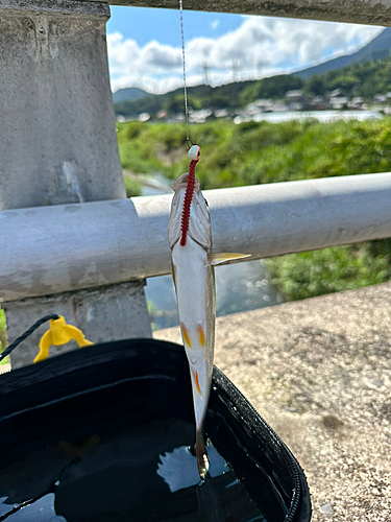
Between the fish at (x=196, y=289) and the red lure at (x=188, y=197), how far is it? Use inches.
Approx. 1.9 inches.
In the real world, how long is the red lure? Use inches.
Approx. 1.9 inches.
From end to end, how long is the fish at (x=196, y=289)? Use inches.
Approx. 6.5 inches.
